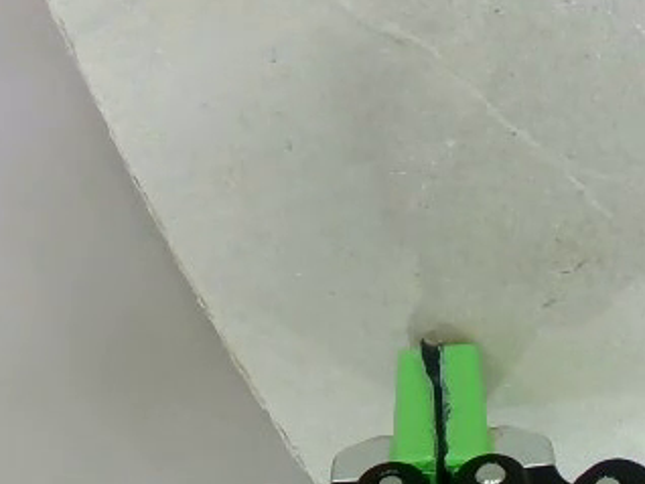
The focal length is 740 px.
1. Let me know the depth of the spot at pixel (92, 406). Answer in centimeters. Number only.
28.9
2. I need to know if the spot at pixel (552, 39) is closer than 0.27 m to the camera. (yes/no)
Yes
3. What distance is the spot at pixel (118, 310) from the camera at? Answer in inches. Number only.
10.5
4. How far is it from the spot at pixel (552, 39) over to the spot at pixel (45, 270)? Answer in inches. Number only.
8.3
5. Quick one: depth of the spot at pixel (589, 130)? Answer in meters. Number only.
0.116
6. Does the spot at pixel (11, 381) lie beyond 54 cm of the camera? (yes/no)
No
